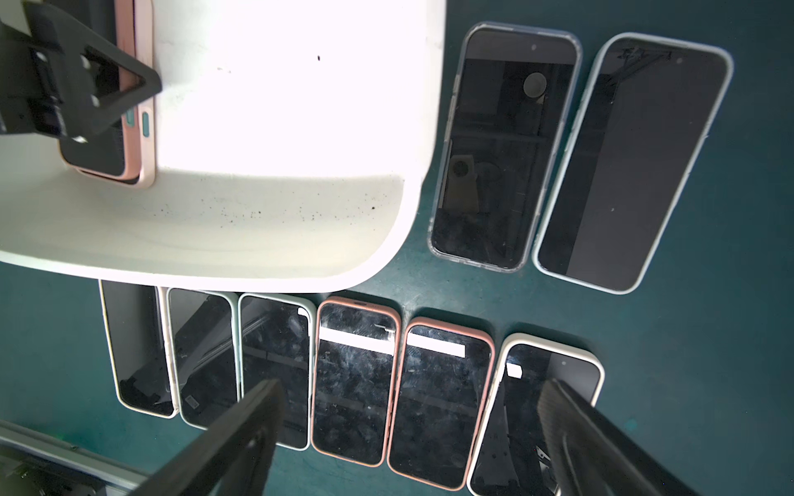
The gap from the gripper tips to the pink-cased phone at (420, 321) is around 14.0 centimetres.
From the fingertips, the distance to the paler phone at (448, 354) comes to 14.9 centimetres.
